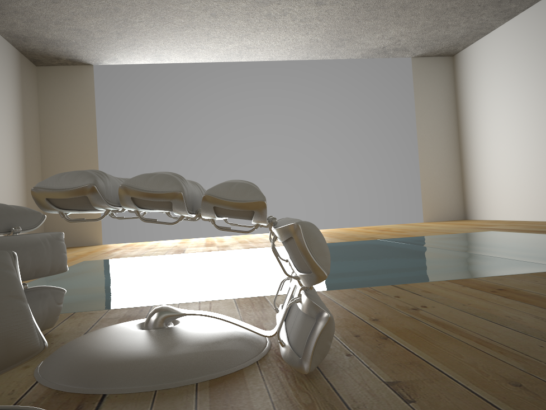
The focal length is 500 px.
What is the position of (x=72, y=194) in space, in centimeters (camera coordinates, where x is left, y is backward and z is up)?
(38, -94, 2)

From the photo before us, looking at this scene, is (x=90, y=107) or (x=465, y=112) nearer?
(x=90, y=107)

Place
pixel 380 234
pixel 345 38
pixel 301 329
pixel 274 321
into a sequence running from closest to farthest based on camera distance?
pixel 301 329, pixel 274 321, pixel 380 234, pixel 345 38

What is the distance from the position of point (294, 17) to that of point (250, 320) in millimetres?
4686

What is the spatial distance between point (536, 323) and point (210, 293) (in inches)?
47.6

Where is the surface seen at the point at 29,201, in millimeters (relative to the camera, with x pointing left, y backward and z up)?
(2998, -6073, 41)

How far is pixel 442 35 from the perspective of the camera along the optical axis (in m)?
6.42

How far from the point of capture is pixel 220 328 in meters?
1.19

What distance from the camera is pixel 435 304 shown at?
5.11 feet

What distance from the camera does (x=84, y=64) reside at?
6.65 m

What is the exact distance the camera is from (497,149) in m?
6.45

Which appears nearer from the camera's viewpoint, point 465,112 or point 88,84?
point 88,84

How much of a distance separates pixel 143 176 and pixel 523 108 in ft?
19.6

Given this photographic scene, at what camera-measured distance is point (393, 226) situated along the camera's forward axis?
6591 millimetres

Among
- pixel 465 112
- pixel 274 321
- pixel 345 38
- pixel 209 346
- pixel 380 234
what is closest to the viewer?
pixel 209 346

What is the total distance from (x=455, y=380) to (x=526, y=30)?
5963 mm

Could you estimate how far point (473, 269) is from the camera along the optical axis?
2.24 m

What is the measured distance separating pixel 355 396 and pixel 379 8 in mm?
5262

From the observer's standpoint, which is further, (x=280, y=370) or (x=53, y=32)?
(x=53, y=32)

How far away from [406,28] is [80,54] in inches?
161

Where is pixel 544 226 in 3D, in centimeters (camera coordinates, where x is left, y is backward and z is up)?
(-264, -484, -21)

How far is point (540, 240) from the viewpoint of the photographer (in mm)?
3438

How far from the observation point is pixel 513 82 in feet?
19.8
